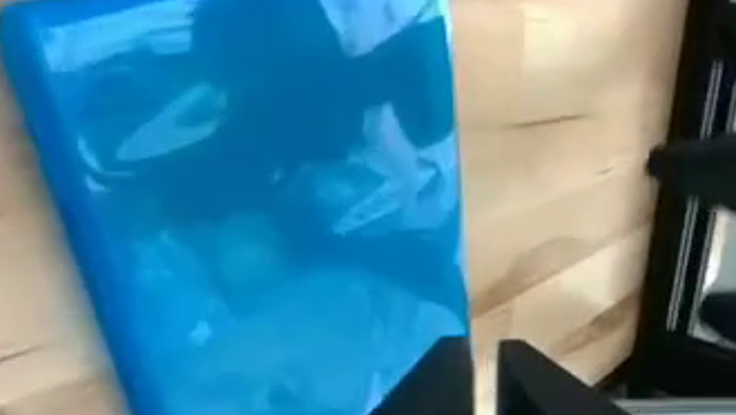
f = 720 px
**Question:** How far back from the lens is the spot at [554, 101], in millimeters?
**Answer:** 326mm.

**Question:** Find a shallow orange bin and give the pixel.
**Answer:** I can't see the shallow orange bin here.

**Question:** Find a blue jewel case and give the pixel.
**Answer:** [262, 219]

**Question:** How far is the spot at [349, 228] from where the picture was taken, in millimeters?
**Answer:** 227mm.

